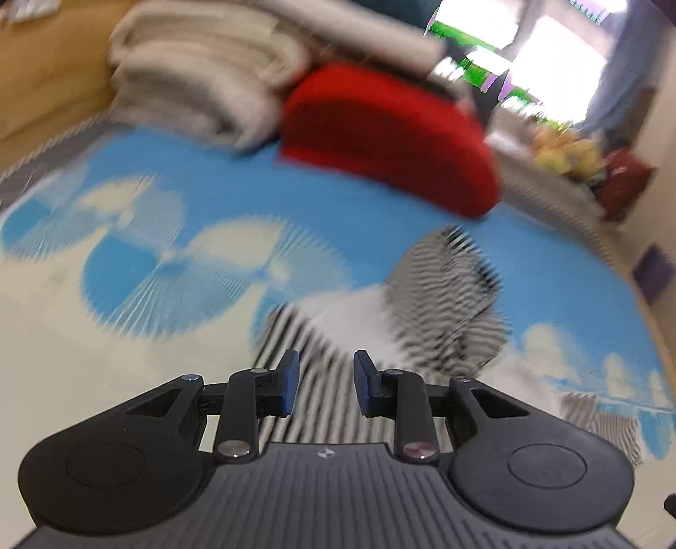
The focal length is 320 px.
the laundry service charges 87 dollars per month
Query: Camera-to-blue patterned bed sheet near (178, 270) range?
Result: 42.8 cm.
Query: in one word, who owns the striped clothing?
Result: unknown, the photo can't tell me that
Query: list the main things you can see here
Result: bed, patterned sheet, striped shirt, red cushion-like item, folded blankets, window, black gripper
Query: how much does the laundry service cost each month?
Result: 87 dollars
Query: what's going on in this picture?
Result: a black two-fingered gripper is in front of a bed with a striped piece of clothing laid out on it, with bedding piled up near a window.
